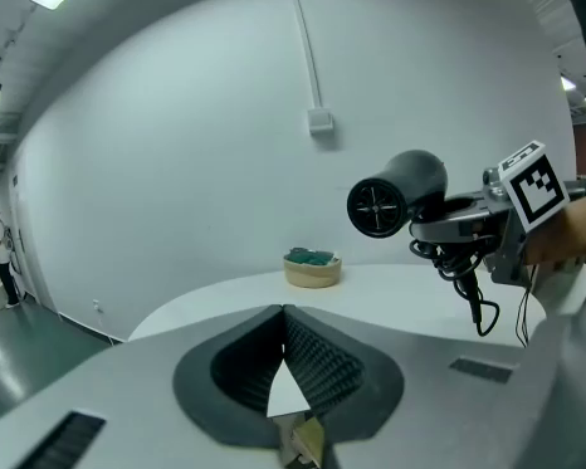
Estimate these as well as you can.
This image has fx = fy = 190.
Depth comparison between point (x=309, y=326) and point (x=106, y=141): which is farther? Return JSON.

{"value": "point (x=106, y=141)"}

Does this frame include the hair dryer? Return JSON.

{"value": true}

